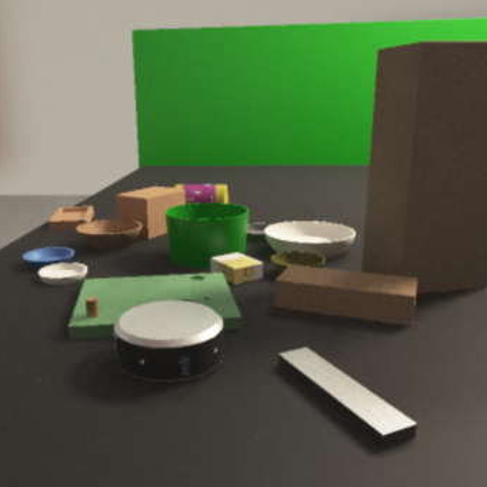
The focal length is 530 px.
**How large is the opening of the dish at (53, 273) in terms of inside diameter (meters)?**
0.051

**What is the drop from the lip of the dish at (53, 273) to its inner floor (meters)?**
0.007

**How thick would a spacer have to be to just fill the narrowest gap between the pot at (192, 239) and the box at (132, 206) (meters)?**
0.076

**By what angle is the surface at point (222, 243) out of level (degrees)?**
84

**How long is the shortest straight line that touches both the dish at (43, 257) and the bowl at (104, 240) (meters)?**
0.030

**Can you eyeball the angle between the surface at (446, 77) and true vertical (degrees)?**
0

